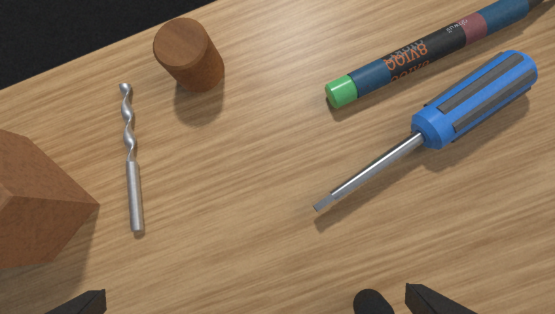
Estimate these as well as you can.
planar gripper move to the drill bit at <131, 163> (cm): left 7, up 4
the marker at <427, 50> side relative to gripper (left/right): right
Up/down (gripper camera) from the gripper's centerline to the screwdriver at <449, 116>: up
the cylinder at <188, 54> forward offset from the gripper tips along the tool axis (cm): 5
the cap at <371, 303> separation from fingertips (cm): 5
